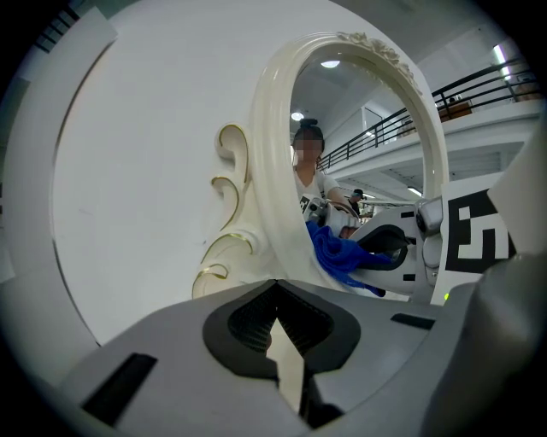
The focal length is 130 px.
camera-to-spot at <252, 147> distance:
0.13 metres.
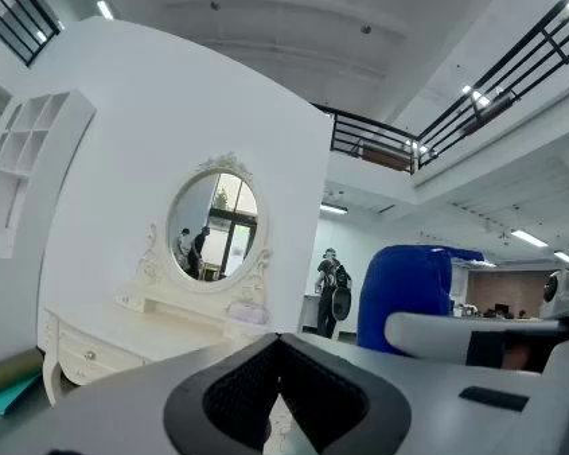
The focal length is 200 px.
camera-to-spot at <96, 232> distance:
0.88 metres.
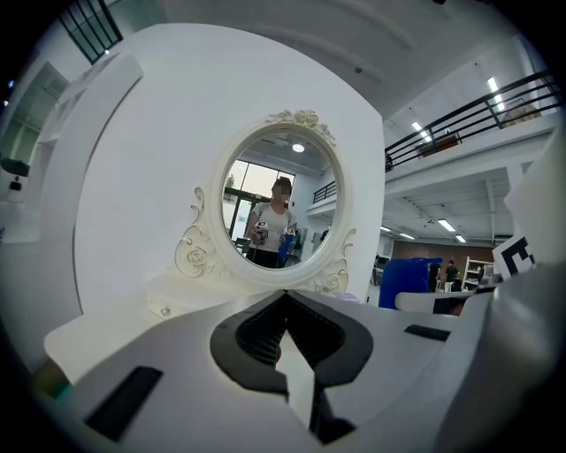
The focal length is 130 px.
camera-to-spot at <226, 275> distance:
0.42 metres.
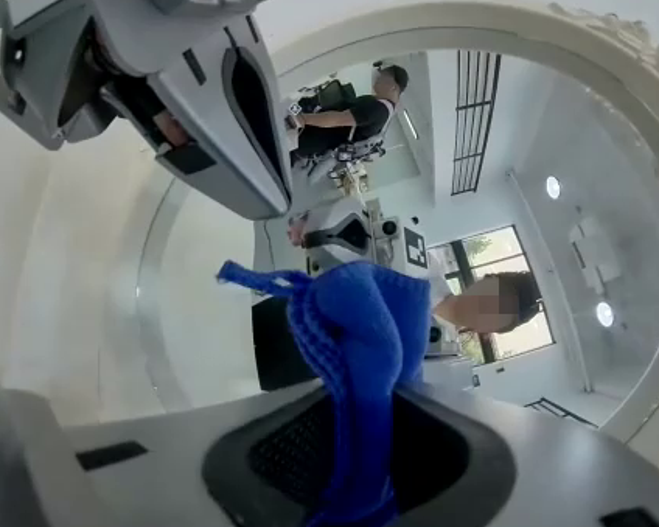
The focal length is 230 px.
camera-to-spot at <275, 176> distance:
0.12 metres.
